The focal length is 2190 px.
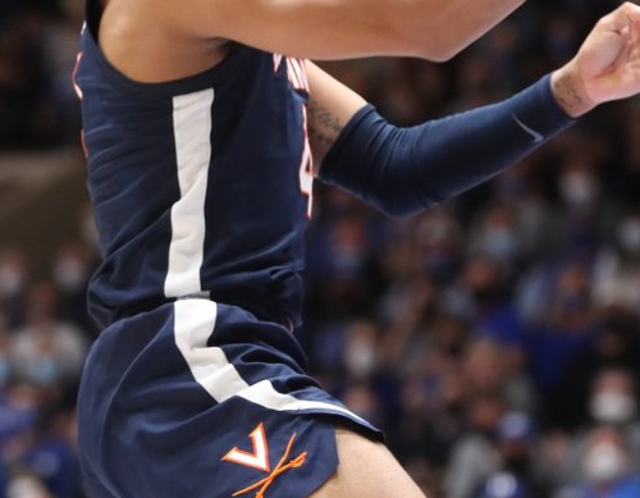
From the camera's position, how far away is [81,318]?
16.0 meters

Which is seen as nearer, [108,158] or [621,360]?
[108,158]

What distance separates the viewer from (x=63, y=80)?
62.9ft

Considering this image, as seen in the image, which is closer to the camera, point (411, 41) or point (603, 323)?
point (411, 41)

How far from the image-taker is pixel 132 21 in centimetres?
393

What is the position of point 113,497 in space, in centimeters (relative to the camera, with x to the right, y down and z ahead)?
(-38, 46, 404)

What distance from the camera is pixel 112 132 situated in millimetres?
4062

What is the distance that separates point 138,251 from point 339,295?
11092 millimetres

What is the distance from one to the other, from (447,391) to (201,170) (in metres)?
9.24

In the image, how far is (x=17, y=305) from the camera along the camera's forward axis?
54.8ft

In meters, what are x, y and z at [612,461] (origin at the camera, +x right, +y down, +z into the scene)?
(1.56, 1.13, 11.71)

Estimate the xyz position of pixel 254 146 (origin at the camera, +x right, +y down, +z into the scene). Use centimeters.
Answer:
(-12, -19, 399)

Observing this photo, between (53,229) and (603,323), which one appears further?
(53,229)

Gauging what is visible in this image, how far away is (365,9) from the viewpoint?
12.1ft

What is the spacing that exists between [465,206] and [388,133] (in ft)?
37.3

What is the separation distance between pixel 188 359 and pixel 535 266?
10.7m

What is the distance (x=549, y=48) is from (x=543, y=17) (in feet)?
1.71

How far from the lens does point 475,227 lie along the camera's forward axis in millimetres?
15281

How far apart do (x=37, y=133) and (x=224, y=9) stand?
628 inches

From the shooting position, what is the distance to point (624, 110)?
15.4 meters

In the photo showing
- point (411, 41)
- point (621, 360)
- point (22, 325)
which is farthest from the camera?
point (22, 325)

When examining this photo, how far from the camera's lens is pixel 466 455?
12.5 meters

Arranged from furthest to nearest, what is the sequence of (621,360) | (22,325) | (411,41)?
(22,325) → (621,360) → (411,41)
